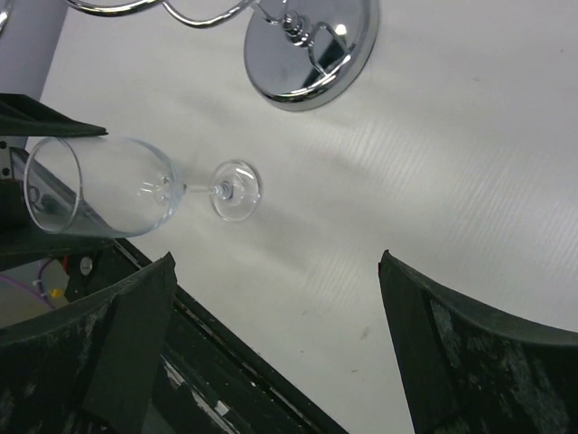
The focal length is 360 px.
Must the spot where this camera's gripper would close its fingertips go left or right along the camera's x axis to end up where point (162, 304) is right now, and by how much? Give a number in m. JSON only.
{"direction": "left", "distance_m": 0.042}

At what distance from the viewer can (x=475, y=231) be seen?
0.279m

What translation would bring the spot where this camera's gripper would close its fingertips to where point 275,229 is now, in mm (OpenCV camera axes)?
(-10, -9, 224)

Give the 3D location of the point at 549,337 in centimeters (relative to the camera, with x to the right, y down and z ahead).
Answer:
(4.8, 2.2, 6.5)

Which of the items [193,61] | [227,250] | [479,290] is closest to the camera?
[479,290]

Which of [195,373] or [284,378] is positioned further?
[195,373]

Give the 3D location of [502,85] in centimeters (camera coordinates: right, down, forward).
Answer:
(16.6, -10.5, 27.6)

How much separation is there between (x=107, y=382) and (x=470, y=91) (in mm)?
312

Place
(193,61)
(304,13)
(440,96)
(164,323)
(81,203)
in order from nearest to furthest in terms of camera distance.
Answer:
(164,323), (81,203), (440,96), (304,13), (193,61)

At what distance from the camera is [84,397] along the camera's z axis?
83 millimetres

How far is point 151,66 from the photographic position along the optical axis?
49.8 centimetres

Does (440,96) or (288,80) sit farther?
(288,80)

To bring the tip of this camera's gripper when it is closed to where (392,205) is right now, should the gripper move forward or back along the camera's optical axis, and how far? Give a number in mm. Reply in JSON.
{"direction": "forward", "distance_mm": 164}

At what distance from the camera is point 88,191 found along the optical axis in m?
0.218

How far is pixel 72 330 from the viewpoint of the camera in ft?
0.260

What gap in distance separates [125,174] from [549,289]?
12.12 inches

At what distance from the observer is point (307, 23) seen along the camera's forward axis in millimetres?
341

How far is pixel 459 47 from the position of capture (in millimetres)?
294

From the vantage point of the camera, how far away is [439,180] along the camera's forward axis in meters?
0.295

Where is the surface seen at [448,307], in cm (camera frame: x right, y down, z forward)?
(4.0, 2.3, 9.0)

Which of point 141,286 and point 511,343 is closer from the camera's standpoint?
point 511,343

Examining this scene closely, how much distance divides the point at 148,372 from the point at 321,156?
0.889 feet

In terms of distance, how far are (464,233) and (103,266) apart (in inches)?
19.02

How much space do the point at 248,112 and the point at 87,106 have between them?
34.2 cm

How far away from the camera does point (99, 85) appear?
1.844 ft

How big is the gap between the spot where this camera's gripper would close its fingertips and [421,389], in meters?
0.071

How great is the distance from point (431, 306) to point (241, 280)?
314 millimetres
